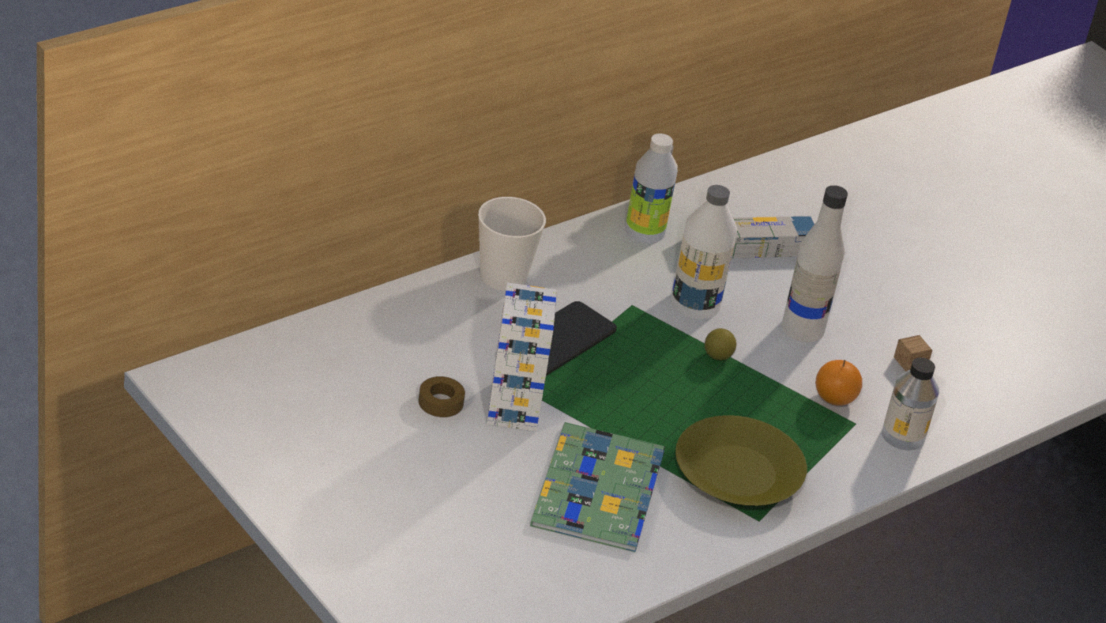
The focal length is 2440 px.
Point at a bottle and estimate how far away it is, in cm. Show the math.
Pixel: (912, 406)
Opposite edges: (891, 397), (934, 409)
Apparent size = √((934 - 891)² + (409 - 397)²) = 45 px
Real size ≈ 5.6 cm
Distance from the camera = focal length · real size / apparent size = 2440 · 5.6 / 45 = 303.6 cm
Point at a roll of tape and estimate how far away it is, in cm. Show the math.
Pixel: (442, 388)
Opposite edges: (419, 396), (464, 396)
Apparent size = 464 - 419 = 45 px
Real size ≈ 5.7 cm
Distance from the camera = focal length · real size / apparent size = 2440 · 5.7 / 45 = 309.1 cm
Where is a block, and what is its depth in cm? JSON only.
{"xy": [911, 351], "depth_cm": 327.1}
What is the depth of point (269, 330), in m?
3.186
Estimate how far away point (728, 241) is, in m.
3.250
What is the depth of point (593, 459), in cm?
305.5
